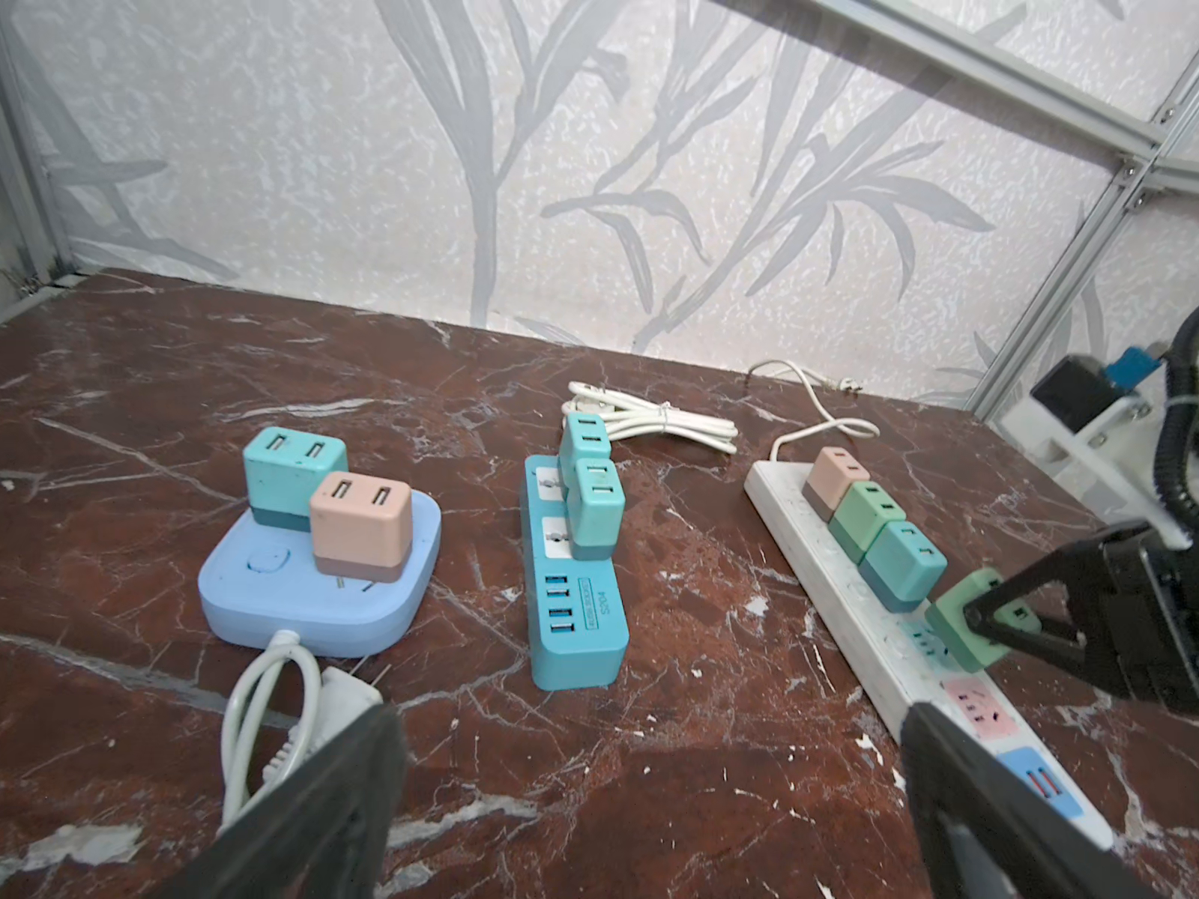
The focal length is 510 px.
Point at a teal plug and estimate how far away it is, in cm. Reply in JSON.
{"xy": [596, 494], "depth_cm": 29.5}
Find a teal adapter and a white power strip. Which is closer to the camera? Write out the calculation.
Teal adapter: at (291, 460), depth: about 25.4 cm
White power strip: at (891, 650), depth: about 32.6 cm
Comparison: 25.4 < 32.6
Closer: teal adapter
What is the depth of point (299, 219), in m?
0.53
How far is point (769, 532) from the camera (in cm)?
43.8
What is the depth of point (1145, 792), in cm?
33.3
